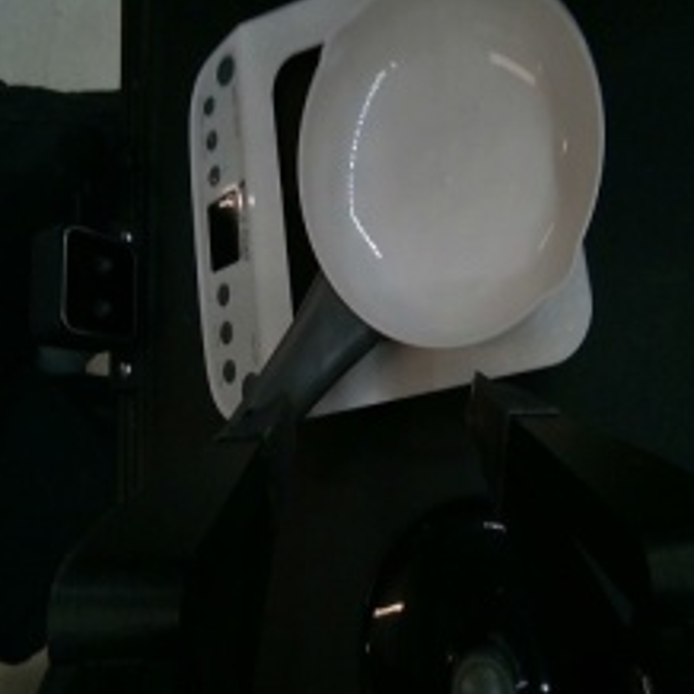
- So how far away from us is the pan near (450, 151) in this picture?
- 0.217 m
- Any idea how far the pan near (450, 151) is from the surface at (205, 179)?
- 0.128 m
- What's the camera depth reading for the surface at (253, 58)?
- 0.253 m
